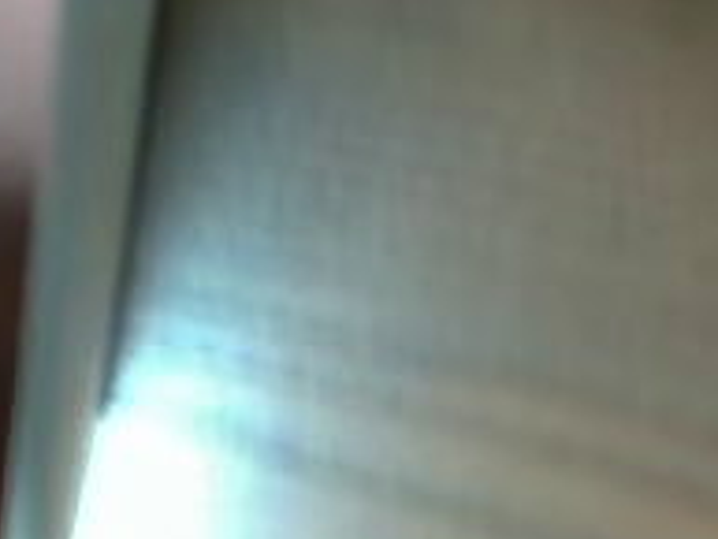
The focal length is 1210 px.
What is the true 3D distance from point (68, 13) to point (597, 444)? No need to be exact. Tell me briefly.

Around 9 centimeters, point to point.

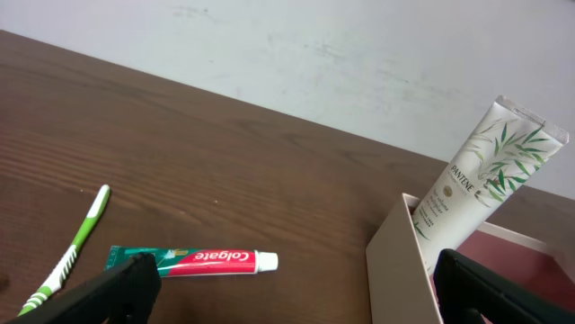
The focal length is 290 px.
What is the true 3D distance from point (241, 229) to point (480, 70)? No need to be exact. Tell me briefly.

Around 55 centimeters, point to point.

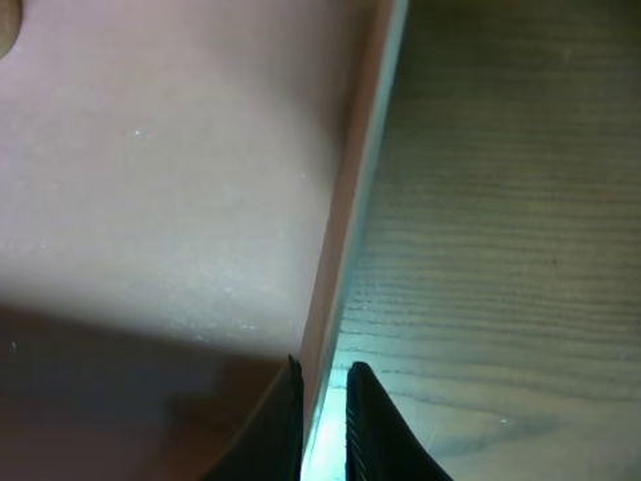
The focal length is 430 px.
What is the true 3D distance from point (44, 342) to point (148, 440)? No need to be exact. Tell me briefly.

Around 6 centimeters, point to point.

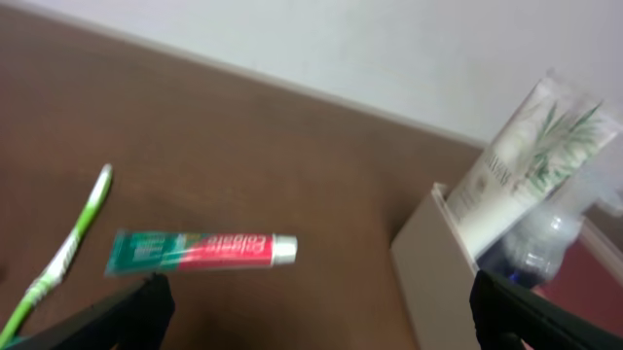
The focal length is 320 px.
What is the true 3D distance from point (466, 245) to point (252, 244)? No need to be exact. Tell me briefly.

Around 18 centimeters, point to point.

